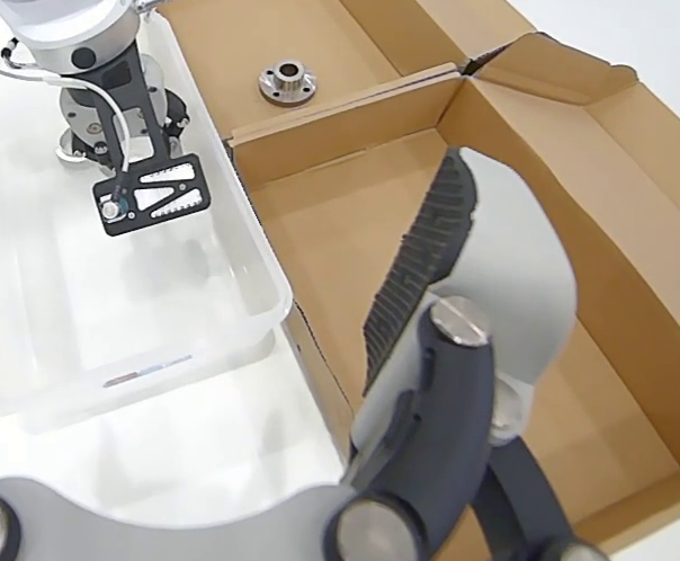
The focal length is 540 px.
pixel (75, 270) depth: 42cm
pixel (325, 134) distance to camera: 46cm
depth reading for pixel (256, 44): 55cm
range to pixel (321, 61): 55cm
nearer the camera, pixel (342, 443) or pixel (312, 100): pixel (342, 443)
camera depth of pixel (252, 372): 42cm
